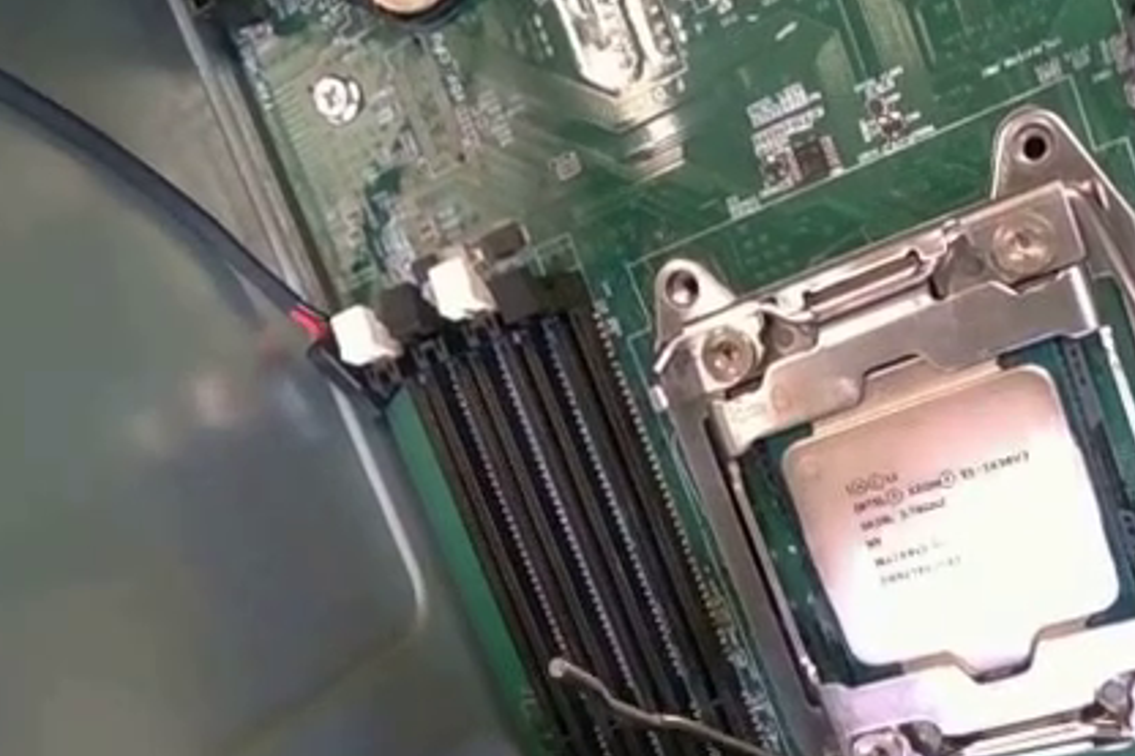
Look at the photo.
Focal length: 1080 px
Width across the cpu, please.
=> 4.3 cm
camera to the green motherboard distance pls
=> 16.8 cm
